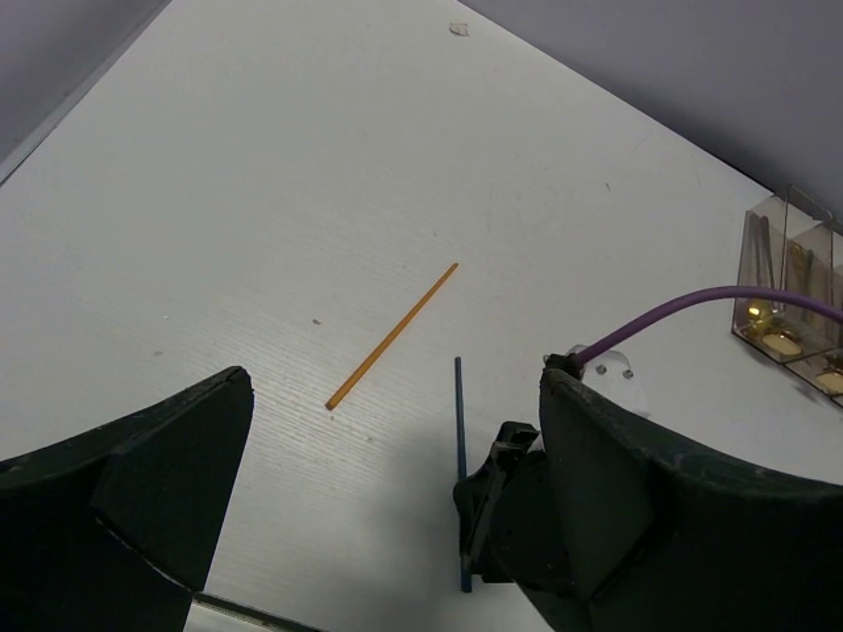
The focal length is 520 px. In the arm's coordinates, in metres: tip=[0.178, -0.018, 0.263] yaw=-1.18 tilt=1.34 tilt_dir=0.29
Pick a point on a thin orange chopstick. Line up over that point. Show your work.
Thin orange chopstick: pixel (393, 335)
Going straight down, the gripper lands at: (266, 484)
Gap right in the picture ≈ 0.091 m
Gap up in the picture ≈ 0.128 m
Picture right, in the arm's axes = (cos(yaw), sin(yaw)) = (cos(-1.18), sin(-1.18)) = (0.381, -0.925)
Picture up, in the arm's axes = (-sin(yaw), cos(yaw)) = (0.925, 0.381)
Move = gap right · picture right + gap up · picture up = 0.091 · (0.381, -0.925) + 0.128 · (0.925, 0.381) = (0.153, -0.035) m
New position = tip + move = (0.178, -0.018) + (0.153, -0.035) = (0.331, -0.053) m
Length of the move = √(0.153² + (-0.035)²) = 0.157 m
Lined up before moving (within 0.02 m)? 0.157 ≥ 0.02, so no
